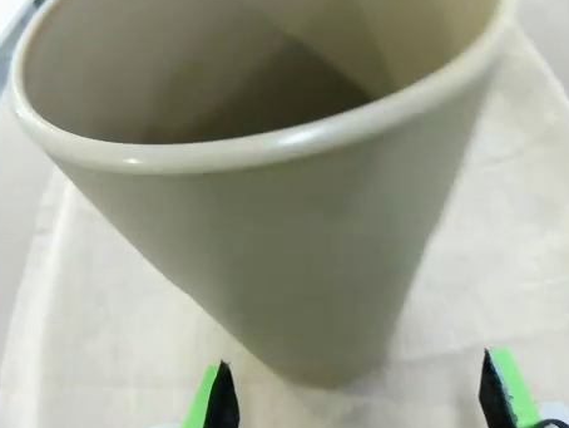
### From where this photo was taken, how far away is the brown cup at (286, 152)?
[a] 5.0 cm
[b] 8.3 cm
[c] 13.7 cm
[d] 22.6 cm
[a]

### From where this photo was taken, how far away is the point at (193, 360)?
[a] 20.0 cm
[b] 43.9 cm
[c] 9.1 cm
[a]

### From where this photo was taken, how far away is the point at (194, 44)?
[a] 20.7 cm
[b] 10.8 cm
[b]

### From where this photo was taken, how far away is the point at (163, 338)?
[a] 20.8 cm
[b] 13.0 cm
[a]

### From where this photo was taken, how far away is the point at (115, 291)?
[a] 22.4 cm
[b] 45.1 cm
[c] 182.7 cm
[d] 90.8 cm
[a]

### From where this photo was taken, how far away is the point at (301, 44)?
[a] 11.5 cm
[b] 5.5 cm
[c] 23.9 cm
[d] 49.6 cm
[a]

